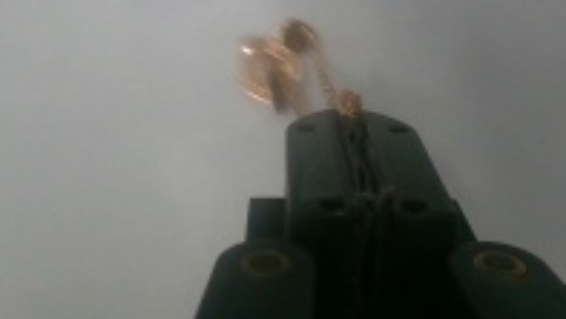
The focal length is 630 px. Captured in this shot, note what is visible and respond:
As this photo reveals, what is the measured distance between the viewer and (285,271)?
2.86 inches

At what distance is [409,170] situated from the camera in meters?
0.09

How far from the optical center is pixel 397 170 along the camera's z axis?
0.290ft

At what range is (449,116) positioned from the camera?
0.453ft

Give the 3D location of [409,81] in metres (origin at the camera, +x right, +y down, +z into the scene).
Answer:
(0.028, -0.017, 0.136)

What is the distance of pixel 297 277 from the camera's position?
2.81 inches

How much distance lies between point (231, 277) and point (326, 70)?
0.07 metres

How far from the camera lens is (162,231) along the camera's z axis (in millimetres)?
141

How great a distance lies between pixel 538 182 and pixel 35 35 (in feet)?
0.38

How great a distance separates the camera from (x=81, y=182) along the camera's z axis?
0.14 metres

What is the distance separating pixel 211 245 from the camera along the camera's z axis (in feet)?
0.47

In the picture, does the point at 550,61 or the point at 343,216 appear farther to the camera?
the point at 550,61

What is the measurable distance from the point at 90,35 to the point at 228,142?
37mm

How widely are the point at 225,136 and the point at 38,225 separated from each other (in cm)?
4.7

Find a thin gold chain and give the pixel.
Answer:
[285, 64]

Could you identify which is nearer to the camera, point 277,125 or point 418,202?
point 418,202

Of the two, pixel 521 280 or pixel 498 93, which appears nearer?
pixel 521 280

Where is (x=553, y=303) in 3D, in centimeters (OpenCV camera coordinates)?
(2.9, 1.5, 6.8)
